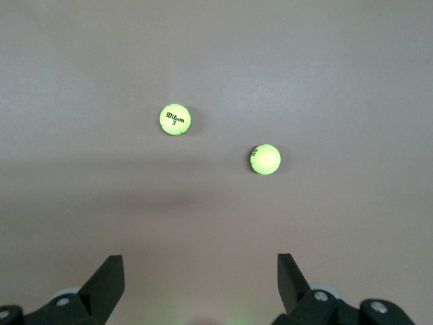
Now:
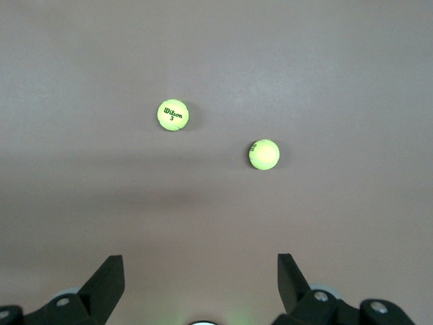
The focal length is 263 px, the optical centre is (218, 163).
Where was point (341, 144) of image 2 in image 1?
[341, 149]
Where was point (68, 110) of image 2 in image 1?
[71, 114]
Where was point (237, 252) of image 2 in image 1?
[238, 256]
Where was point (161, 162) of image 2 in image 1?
[162, 166]
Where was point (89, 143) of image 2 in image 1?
[91, 146]
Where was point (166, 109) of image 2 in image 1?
[168, 113]
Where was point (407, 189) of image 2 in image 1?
[407, 194]
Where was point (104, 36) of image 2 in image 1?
[107, 41]
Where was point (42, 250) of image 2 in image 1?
[42, 253]
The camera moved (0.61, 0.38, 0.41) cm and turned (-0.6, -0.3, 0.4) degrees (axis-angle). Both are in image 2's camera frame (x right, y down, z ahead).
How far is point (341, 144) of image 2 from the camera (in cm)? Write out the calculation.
In image 1: (341, 149)
Lens distortion: small
Without the rotation = (341, 149) rotated by (0.6, 0.3, -0.4) degrees = (343, 145)
Disparity in x = 343 − 341 = 2 px, too small to triangulate
Estimated depth ≈ 62.8 cm
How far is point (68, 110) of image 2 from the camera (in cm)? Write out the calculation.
In image 1: (71, 114)
Lens distortion: small
Without the rotation = (71, 114) rotated by (0.6, 0.3, -0.4) degrees = (72, 112)
Disparity in x = 72 − 68 = 4 px, too small to triangulate
Estimated depth ≈ 61.5 cm
